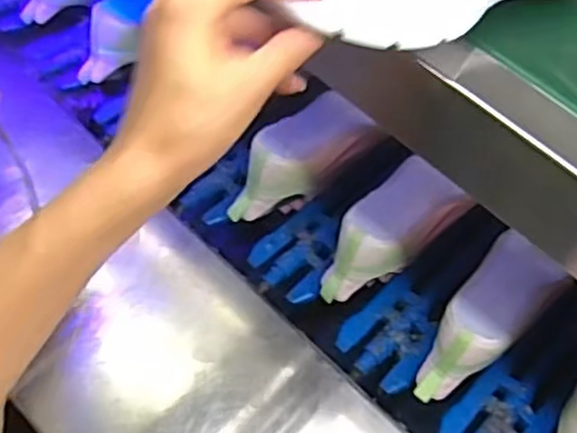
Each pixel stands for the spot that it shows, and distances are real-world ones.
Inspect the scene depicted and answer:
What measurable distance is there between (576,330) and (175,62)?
61.0 centimetres

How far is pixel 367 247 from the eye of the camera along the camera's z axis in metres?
0.71

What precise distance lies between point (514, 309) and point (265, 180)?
0.957 feet

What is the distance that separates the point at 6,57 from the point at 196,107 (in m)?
0.78

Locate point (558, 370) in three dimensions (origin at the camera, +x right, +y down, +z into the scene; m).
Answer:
(0.295, 0.168, 0.752)

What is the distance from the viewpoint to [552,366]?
750mm

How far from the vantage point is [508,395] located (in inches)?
28.85

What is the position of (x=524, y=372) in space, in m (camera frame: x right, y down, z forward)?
(0.254, 0.168, 0.745)

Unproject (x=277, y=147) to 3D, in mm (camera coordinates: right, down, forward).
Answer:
(-11, -75, 759)

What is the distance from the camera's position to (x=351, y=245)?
2.318 feet

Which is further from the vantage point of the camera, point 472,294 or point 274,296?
point 274,296

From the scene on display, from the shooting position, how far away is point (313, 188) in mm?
811

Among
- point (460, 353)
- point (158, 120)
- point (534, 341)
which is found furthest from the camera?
point (534, 341)

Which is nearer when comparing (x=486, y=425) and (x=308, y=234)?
(x=486, y=425)

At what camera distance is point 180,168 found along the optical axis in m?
0.33

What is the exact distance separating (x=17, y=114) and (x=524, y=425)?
0.78 metres

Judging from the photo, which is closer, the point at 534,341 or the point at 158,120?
the point at 158,120

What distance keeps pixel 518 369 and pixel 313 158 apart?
31.8 cm

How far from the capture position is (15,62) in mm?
999

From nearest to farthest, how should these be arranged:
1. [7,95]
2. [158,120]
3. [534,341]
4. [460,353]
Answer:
[158,120], [460,353], [534,341], [7,95]

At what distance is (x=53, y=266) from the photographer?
0.31 m

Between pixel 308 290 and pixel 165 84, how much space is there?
488 millimetres

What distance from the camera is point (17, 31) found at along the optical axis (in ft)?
3.21
